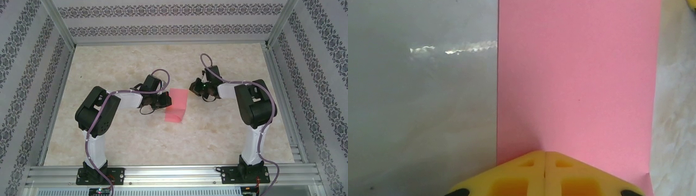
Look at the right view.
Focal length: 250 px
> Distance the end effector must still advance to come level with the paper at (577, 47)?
The paper at (577, 47): 0.6 in.
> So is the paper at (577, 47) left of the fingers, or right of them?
Right.
